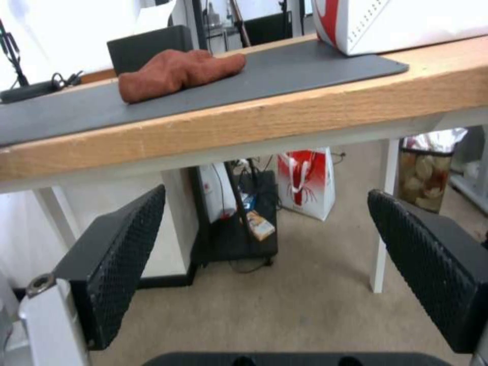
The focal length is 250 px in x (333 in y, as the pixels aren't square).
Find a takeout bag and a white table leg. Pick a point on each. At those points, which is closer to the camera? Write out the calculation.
Takeout bag: pixel (305, 171), depth ≈ 125.9 cm
White table leg: pixel (389, 163), depth ≈ 76.4 cm
Comparison: 76.4 < 125.9
Answer: white table leg
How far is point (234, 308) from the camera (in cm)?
102.7
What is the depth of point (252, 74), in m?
0.29
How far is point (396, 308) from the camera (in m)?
0.89
